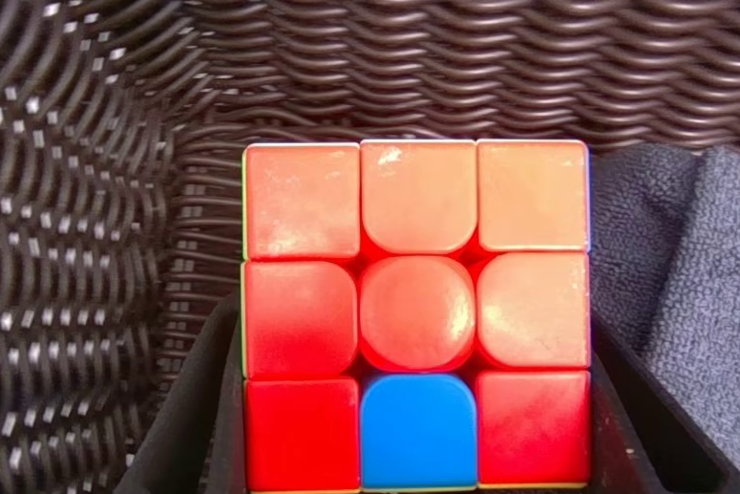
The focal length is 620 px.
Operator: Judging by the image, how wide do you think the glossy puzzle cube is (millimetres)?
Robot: 60
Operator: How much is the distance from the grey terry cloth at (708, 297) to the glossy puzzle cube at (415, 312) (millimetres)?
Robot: 74
